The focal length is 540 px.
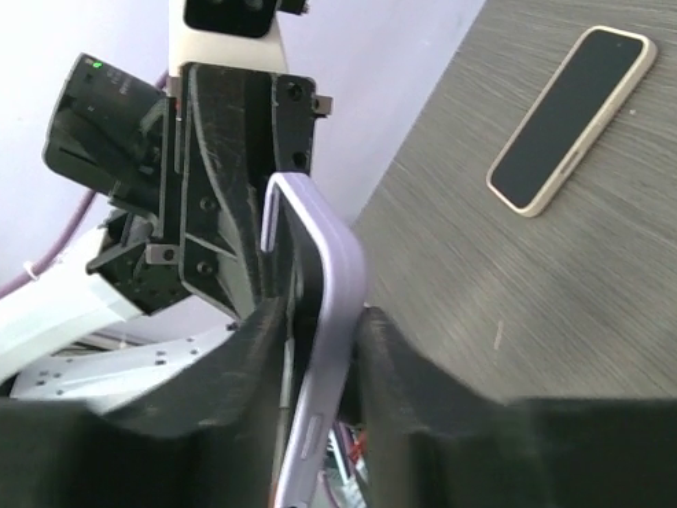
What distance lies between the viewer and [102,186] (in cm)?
31.3

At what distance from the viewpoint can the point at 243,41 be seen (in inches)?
9.95

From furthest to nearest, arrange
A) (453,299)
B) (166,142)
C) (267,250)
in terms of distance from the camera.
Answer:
(453,299), (166,142), (267,250)

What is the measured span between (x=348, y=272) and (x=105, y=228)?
0.969 feet

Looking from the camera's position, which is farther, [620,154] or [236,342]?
[620,154]

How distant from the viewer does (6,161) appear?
62.3cm

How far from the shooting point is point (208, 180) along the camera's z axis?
0.242 metres

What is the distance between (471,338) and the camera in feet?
1.458

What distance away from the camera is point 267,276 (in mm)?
196

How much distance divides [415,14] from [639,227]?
427 mm

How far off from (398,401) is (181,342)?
0.417 meters

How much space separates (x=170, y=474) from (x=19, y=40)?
2.170ft

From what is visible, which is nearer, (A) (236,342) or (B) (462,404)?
(B) (462,404)

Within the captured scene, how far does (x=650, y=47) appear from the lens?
1.212 feet

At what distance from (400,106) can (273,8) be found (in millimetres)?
488

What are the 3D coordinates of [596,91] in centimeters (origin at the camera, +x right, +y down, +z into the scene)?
(19.0, -12.0, 39.7)

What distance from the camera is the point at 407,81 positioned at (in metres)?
0.696

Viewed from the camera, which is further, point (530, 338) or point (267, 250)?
point (530, 338)

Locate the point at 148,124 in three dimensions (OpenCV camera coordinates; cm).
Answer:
(-10.6, -7.2, 29.7)

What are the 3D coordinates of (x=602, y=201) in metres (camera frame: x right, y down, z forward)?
(0.184, -0.037, 0.376)

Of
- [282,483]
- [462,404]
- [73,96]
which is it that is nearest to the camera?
[462,404]

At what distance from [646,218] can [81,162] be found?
34.5 cm

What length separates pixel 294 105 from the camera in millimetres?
241
